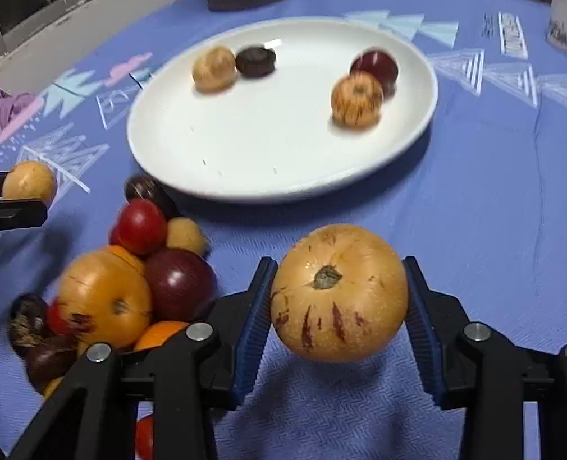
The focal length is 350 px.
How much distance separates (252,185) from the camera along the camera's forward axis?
228mm

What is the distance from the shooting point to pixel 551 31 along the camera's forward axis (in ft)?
1.004

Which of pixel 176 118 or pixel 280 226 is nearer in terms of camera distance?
pixel 280 226

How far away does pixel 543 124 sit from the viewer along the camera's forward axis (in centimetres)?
22.7

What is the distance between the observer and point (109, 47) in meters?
0.476

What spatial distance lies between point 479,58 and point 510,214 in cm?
22.9

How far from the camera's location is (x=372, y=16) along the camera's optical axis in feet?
1.315

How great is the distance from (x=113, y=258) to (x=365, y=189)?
0.158 m

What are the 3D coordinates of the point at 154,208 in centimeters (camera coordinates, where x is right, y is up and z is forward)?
(-7.3, 1.0, 18.5)

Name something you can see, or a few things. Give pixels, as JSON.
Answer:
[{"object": "small tan ball", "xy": [28, 180]}]

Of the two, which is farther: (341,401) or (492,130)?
(492,130)

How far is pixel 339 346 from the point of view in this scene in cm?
9.9

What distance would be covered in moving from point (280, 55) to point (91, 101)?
0.256 meters

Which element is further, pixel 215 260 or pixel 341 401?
pixel 215 260

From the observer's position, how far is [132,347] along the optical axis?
14.2 cm

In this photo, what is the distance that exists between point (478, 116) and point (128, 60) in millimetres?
473

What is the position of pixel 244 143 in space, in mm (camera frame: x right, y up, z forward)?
(-31, 65, 258)

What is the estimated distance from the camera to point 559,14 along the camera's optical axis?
27.4 cm
